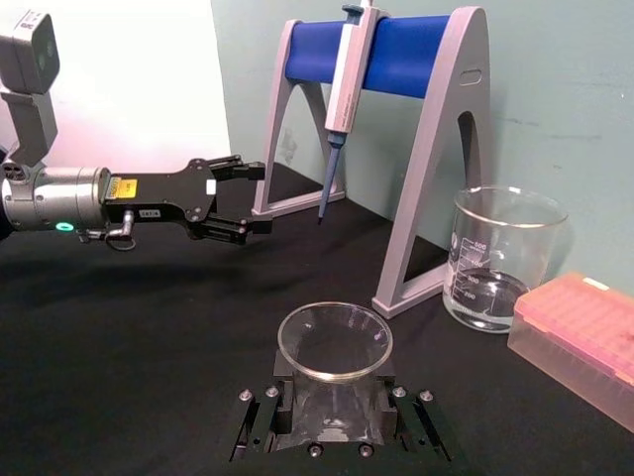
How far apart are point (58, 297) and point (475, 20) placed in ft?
1.606

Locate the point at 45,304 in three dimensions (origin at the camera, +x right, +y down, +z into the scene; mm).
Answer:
(-291, 72, 418)

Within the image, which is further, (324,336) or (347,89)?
(347,89)

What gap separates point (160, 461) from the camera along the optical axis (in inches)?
10.27

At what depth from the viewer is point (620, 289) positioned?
0.346 meters

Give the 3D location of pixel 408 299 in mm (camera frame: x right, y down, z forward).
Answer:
(96, 63, 399)

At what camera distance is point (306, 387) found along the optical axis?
14.1 cm

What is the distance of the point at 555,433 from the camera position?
0.904 feet

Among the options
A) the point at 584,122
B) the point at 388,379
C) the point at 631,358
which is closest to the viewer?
the point at 388,379

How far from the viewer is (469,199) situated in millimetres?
382

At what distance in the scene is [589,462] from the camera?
25.8 cm

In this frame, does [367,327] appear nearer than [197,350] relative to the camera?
Yes

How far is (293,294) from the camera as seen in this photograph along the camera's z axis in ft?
1.405

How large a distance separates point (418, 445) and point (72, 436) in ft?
0.892

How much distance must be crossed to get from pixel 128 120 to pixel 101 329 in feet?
2.323

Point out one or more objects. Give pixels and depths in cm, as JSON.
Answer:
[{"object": "flask", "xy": [334, 343], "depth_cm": 16.8}]

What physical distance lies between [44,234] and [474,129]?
592mm

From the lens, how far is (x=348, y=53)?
381 millimetres
